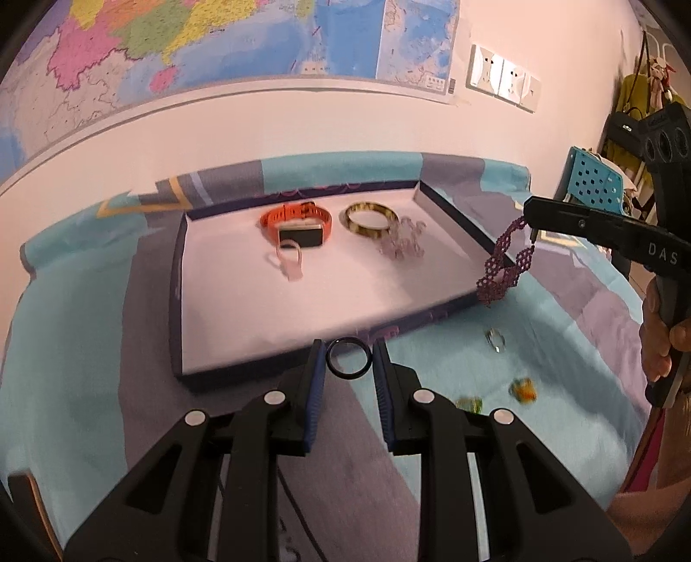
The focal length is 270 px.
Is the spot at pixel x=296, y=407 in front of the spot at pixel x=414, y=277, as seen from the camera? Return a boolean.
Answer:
True
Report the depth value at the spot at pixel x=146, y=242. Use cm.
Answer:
Approx. 23.7 cm
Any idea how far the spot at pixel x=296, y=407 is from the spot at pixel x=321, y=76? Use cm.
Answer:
Approx. 35.5 cm
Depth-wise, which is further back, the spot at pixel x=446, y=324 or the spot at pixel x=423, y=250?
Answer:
The spot at pixel x=423, y=250
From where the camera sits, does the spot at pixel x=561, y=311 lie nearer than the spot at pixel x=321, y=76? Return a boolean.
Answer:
True
